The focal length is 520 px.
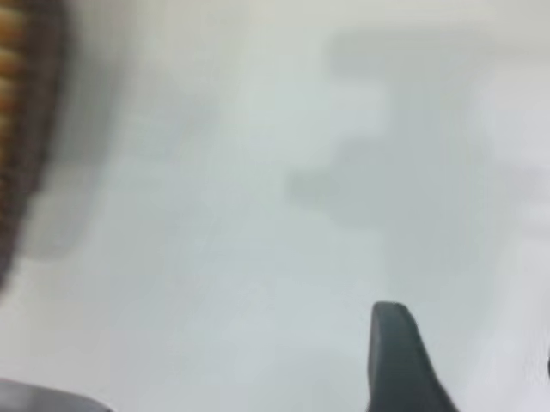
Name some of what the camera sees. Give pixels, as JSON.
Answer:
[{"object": "bread", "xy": [10, 51]}]

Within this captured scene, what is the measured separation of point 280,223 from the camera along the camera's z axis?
356 mm

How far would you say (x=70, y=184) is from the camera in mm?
356

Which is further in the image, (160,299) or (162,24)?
(160,299)

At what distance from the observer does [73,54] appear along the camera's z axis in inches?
13.20

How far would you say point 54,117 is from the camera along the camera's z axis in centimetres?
33.7

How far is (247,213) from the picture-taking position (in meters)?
0.355

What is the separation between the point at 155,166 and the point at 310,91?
114 millimetres

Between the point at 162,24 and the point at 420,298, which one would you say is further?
the point at 420,298

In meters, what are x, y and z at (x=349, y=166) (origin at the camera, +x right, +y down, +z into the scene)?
(0.052, -0.029, 0.344)

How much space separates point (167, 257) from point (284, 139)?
116mm

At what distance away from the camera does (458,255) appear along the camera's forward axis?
0.356m

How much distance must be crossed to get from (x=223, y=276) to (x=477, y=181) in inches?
7.16

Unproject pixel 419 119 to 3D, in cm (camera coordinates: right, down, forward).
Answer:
(9.5, -5.8, 33.5)

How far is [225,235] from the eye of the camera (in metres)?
0.359

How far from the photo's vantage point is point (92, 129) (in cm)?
34.6

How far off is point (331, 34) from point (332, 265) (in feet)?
0.498

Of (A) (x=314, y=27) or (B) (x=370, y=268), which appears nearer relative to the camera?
(A) (x=314, y=27)
